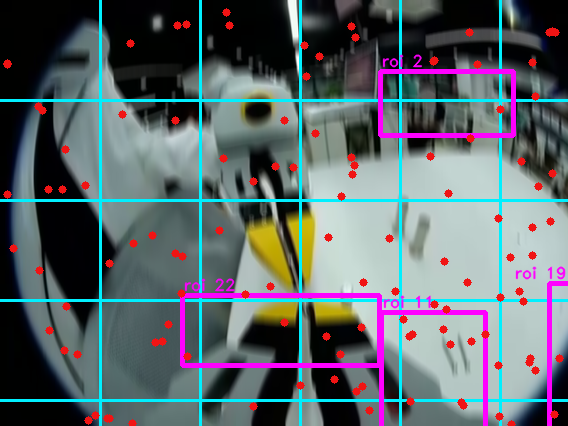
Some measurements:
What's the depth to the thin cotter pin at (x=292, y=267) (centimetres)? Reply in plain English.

The thin cotter pin at (x=292, y=267) sits 11.4 centimetres from the camera.

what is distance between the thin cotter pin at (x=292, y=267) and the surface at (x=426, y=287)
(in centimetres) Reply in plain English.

A string stretched from the thin cotter pin at (x=292, y=267) to the surface at (x=426, y=287) would measure 21.7 centimetres.

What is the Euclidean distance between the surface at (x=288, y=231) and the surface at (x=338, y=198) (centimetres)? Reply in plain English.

A straight line from the surface at (x=288, y=231) to the surface at (x=338, y=198) would be 32.1 centimetres long.

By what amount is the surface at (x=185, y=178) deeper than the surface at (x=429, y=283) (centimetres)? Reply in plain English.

The range offset of the surface at (x=185, y=178) beyond the surface at (x=429, y=283) is 4.8 centimetres.

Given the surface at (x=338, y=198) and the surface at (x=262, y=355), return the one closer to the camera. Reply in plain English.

From the camera's viewpoint, the closer of the surface at (x=338, y=198) and the surface at (x=262, y=355) is the surface at (x=262, y=355).

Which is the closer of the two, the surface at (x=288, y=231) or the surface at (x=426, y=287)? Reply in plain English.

From the camera's viewpoint, the closer of the surface at (x=288, y=231) and the surface at (x=426, y=287) is the surface at (x=288, y=231).

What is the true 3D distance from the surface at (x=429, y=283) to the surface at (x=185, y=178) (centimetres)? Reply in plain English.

Straight-line distance, the surface at (x=429, y=283) to the surface at (x=185, y=178): 40.0 centimetres.

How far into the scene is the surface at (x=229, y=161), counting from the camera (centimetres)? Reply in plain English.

The surface at (x=229, y=161) sits 15.6 centimetres from the camera.

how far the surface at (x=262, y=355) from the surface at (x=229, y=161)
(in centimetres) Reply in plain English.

The distance from the surface at (x=262, y=355) to the surface at (x=229, y=161) is 15.1 centimetres.

